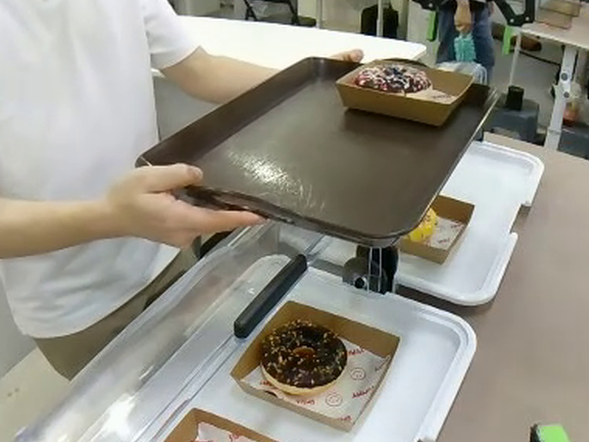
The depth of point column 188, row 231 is 0.498 meters.
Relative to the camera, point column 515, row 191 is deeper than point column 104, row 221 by 0.382 meters.
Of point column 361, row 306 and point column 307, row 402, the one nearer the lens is point column 307, row 402.
